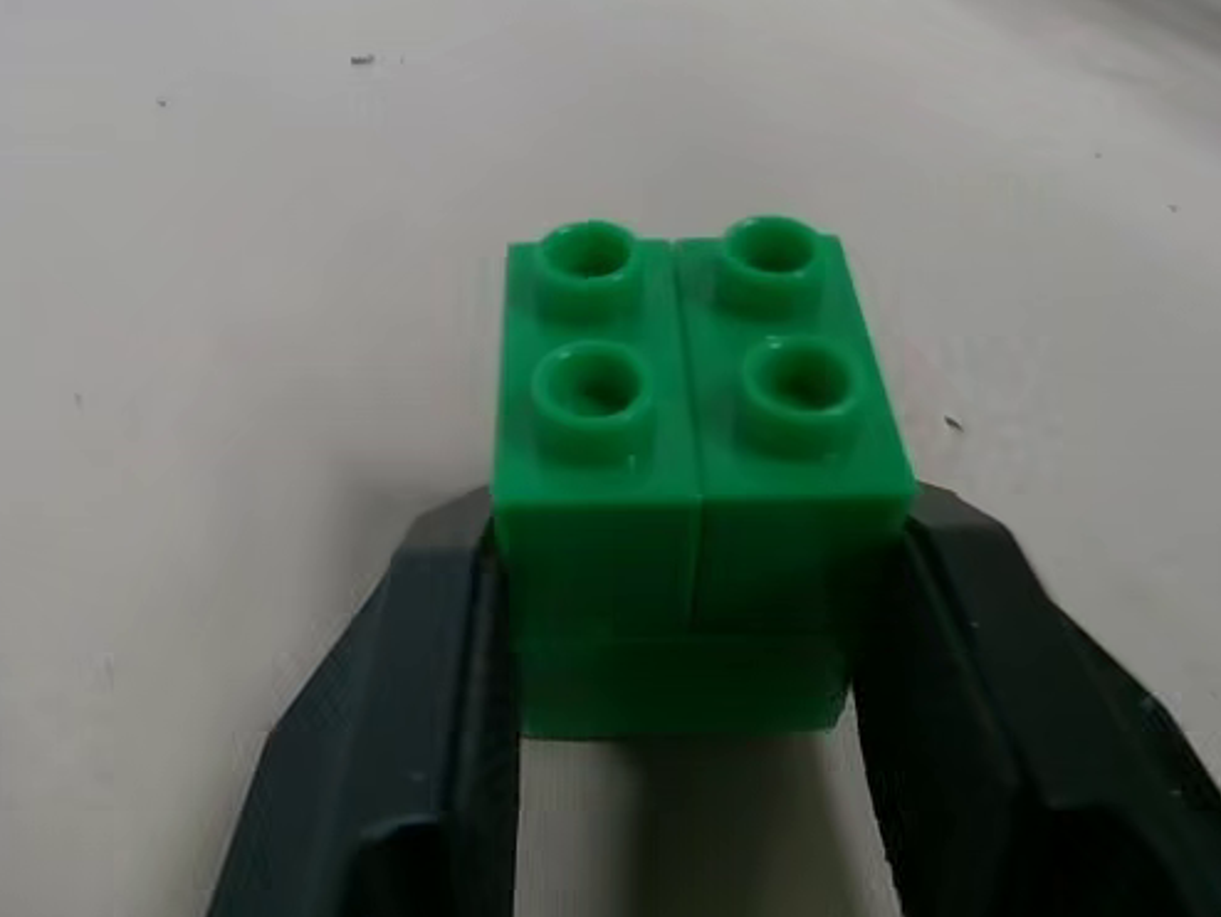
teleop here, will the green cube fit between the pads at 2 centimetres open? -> no
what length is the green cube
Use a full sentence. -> End to end, the green cube spans about 4.6 centimetres.
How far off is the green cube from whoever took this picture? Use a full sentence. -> From where the picture was taken, the green cube is about 7.4 centimetres away.
